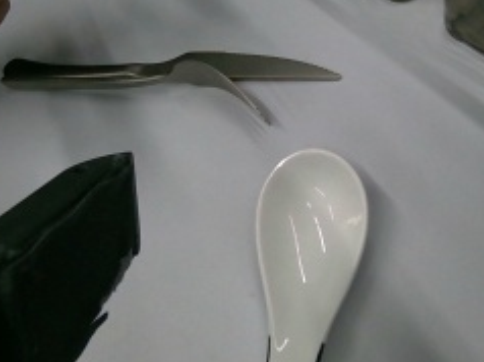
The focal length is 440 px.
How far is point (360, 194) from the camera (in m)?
0.159
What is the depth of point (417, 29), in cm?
23.0
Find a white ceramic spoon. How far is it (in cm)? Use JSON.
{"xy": [314, 212], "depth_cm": 16.6}
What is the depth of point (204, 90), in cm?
24.4
